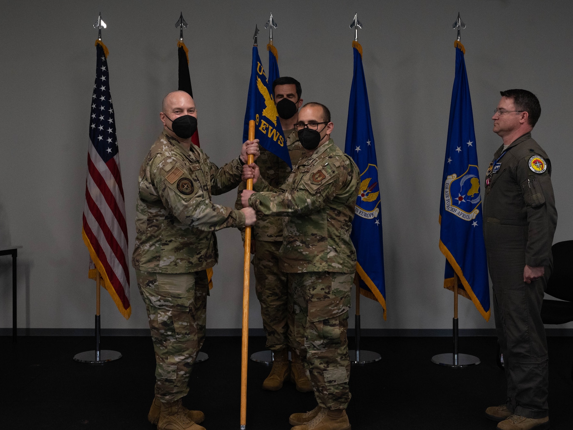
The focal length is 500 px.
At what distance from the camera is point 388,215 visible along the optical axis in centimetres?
458

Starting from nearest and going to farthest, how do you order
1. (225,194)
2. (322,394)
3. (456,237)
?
(322,394), (456,237), (225,194)

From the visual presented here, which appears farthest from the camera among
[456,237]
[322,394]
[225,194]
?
[225,194]

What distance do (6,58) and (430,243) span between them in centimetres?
427

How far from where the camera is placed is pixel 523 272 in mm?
2640

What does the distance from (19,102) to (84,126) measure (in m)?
0.64

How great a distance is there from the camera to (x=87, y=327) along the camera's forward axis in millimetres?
4622

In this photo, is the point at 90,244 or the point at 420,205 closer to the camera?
the point at 90,244

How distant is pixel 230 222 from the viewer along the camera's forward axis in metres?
2.55

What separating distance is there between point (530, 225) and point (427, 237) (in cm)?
202

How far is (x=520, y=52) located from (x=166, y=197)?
3.68 m

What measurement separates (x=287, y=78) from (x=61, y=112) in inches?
95.6

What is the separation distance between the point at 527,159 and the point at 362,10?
2.59 m

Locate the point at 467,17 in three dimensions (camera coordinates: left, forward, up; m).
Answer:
(-1.66, 4.53, 1.80)

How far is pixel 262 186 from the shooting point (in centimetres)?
319

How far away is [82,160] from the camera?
4611 millimetres

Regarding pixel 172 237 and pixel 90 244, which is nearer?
pixel 172 237

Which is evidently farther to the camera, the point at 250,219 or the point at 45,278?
the point at 45,278

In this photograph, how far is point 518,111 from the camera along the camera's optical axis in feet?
8.95

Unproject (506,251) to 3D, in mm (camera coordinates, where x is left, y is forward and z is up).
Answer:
(-1200, 2707, -199)

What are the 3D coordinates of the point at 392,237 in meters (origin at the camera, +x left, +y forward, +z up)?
(-0.97, 4.58, -0.21)

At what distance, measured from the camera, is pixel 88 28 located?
461 cm

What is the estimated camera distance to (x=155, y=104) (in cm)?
461
